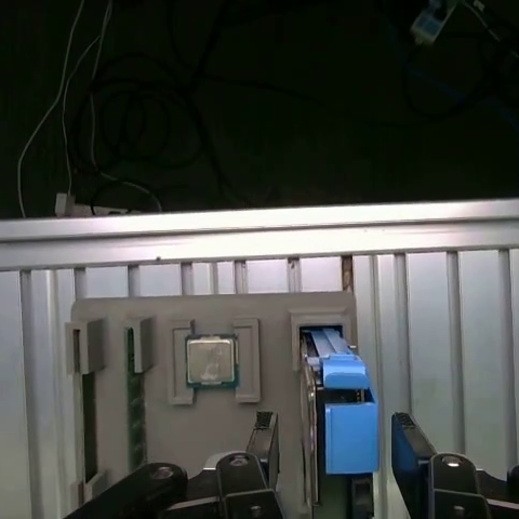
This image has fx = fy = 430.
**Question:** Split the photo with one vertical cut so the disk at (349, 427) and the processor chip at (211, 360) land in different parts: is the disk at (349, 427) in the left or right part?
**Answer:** Right.

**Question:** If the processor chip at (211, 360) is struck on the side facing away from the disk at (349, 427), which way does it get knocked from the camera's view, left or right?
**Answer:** Right.

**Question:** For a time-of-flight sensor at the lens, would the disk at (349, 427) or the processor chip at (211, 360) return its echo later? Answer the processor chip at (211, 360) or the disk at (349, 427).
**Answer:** The processor chip.

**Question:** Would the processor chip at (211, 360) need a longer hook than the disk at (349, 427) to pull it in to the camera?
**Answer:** Yes.

